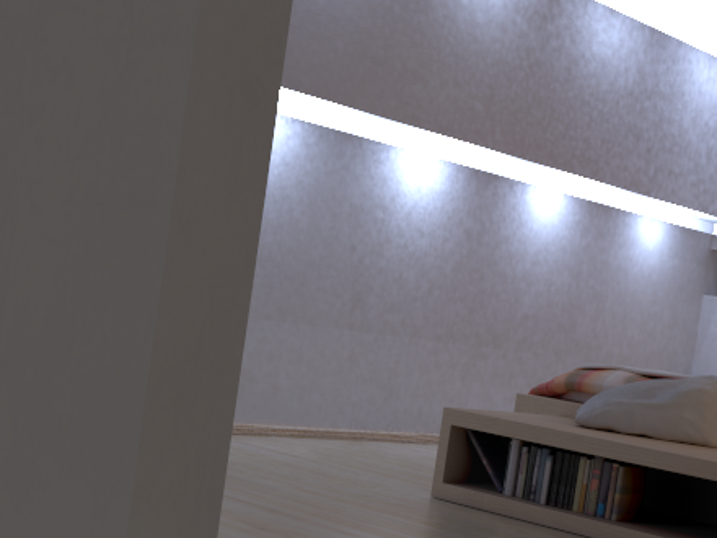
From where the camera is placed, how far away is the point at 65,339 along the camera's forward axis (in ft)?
9.50

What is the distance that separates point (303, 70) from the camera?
18.8 feet

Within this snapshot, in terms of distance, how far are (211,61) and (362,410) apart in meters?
3.83

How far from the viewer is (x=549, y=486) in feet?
14.8

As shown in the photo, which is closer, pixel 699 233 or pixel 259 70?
pixel 259 70

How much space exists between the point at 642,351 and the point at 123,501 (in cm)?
560

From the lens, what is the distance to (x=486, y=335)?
6.98 m

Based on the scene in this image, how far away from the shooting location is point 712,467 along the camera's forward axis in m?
4.03

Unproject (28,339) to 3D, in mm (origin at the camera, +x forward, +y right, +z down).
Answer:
(2986, -659, 146)

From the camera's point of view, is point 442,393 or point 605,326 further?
point 605,326

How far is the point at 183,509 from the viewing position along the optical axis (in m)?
2.78

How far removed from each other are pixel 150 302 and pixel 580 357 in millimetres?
5076

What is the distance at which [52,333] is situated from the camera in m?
2.93

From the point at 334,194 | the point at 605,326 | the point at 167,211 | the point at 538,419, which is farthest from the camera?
the point at 605,326

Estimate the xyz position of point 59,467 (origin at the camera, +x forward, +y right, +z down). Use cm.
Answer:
(286, -58, 39)

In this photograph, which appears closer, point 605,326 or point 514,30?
point 514,30

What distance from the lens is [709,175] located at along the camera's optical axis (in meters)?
7.85

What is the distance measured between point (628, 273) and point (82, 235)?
17.3 feet

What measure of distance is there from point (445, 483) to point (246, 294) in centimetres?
207

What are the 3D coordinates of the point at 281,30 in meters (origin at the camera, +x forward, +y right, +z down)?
(2.86, -0.14, -0.46)

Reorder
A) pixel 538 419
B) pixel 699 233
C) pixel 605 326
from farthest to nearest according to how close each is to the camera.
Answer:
pixel 699 233, pixel 605 326, pixel 538 419

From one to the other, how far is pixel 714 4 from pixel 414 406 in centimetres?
262

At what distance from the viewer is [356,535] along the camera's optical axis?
12.4 ft
